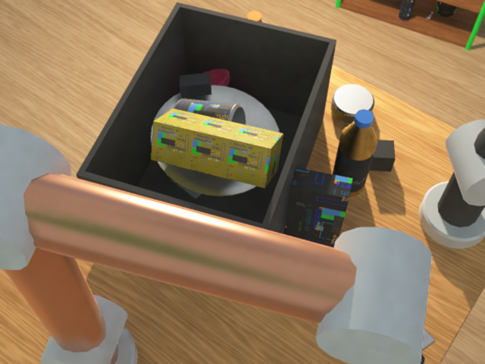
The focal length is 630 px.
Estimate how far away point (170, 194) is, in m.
1.177
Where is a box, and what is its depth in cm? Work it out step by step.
Location: (317, 206)
Edge pixels: (289, 202), (345, 213)
Size in the image = √((345 − 289)² + (213 − 202)²) = 57 px
True size ≈ 9.2 cm
Distance from the camera = focal length × true size / size in the image = 630 × 9.2 / 57 = 101.7 cm
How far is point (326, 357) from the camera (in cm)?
101.1
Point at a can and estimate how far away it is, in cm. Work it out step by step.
Location: (351, 102)
Edge pixels: (332, 113), (369, 91)
Size in the image = √((369 − 332)² + (113 − 91)²) = 43 px
True size ≈ 8.8 cm
Distance from the camera = focal length × true size / size in the image = 630 × 8.8 / 43 = 128.9 cm
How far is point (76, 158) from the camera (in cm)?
237.1
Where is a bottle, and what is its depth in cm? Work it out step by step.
Location: (356, 151)
Edge pixels: (338, 147), (372, 157)
Size in the image = √((372 − 338)² + (157 − 147)²) = 35 px
True size ≈ 5.9 cm
Distance from the camera = focal length × true size / size in the image = 630 × 5.9 / 35 = 106.2 cm
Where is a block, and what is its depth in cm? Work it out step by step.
Location: (195, 85)
Edge pixels: (179, 86), (210, 83)
Size in the image = √((210 − 179)² + (86 − 83)²) = 31 px
True size ≈ 5.5 cm
Distance from the camera = focal length × true size / size in the image = 630 × 5.5 / 31 = 111.8 cm
